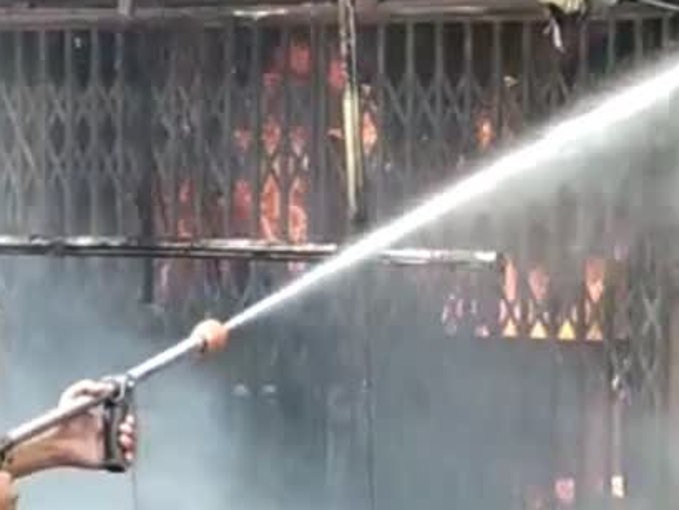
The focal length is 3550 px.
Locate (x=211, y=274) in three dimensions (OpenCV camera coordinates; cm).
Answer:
(-63, 10, 1760)

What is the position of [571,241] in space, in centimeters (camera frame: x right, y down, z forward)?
(107, -6, 1632)

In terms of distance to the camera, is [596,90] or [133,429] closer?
[133,429]

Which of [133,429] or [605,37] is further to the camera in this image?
[605,37]

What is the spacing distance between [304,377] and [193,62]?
1.66 m

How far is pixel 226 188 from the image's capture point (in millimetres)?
17459

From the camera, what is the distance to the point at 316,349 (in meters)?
17.6

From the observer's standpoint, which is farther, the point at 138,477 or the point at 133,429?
the point at 138,477

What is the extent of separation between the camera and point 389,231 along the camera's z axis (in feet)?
54.0

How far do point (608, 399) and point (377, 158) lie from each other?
1.67 metres

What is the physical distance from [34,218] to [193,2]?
53.9 inches

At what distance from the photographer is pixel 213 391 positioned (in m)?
17.8

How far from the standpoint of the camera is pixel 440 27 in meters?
16.4

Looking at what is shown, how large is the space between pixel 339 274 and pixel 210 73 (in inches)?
52.8

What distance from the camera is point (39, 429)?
7.95 metres

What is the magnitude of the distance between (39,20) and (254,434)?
2.39 meters

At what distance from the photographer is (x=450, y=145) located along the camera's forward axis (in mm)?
16623

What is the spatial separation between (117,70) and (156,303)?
118 centimetres

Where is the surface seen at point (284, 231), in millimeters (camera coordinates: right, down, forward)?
(-268, -114, 17390)

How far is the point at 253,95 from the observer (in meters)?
17.3

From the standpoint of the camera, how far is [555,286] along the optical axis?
16.4m
